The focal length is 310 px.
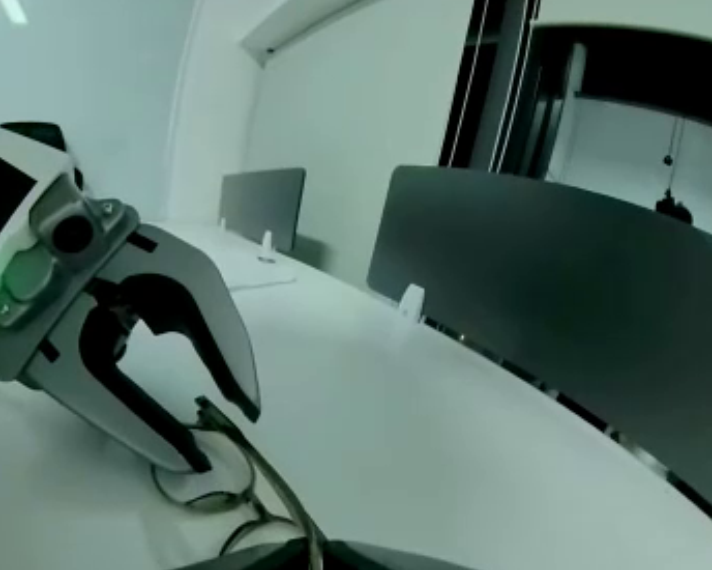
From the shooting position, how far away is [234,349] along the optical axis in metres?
0.14

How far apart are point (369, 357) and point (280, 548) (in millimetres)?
284

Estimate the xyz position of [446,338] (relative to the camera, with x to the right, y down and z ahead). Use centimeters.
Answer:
(14.8, 8.3, 50.4)

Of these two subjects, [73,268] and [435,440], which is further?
[435,440]

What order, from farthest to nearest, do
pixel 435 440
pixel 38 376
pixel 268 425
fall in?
pixel 435 440 → pixel 268 425 → pixel 38 376

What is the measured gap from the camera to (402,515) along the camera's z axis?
0.476ft

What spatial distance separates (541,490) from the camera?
19.4 centimetres

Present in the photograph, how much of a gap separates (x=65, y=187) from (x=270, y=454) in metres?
0.18

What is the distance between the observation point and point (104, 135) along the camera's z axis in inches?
51.39

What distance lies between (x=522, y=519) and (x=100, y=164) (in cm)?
197.0

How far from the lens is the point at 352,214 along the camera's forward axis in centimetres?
106.8

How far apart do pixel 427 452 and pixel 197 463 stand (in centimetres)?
16.6

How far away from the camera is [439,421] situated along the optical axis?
25.7cm

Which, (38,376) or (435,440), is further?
(435,440)

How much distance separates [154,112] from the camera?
4.712 ft

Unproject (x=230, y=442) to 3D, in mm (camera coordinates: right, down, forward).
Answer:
(-78, 96, 167)

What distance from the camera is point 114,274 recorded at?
0.13 meters

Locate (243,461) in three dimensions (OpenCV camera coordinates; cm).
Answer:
(-6.6, 10.2, 15.5)

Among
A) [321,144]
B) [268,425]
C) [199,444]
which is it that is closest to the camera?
[199,444]

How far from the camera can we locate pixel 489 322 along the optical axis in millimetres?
453

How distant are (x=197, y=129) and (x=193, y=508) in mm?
1925

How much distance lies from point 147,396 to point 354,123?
113.7cm

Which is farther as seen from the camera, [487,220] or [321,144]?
[321,144]
